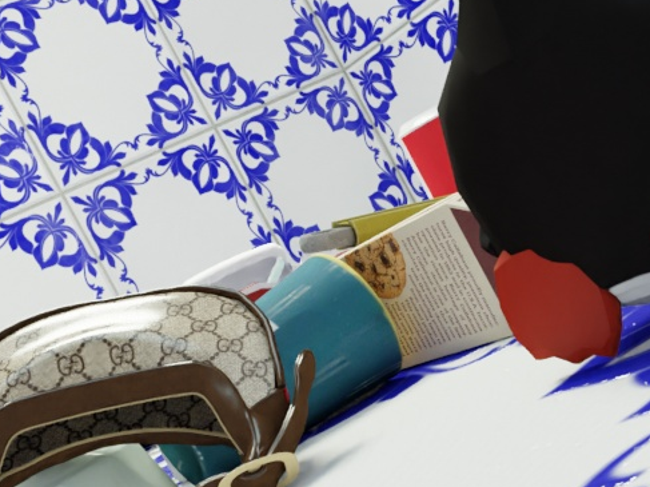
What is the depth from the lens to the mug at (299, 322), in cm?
62.7
